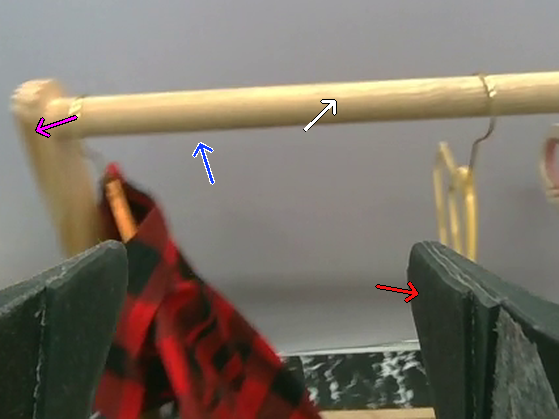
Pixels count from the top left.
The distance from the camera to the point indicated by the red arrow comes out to 0.138 metres.
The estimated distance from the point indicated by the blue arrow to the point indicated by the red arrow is 0.574 metres.
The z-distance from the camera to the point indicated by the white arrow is 0.319 metres.
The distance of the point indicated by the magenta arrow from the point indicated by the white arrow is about 0.197 metres.
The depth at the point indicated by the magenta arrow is 0.343 metres.
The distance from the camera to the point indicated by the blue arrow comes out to 0.684 metres.
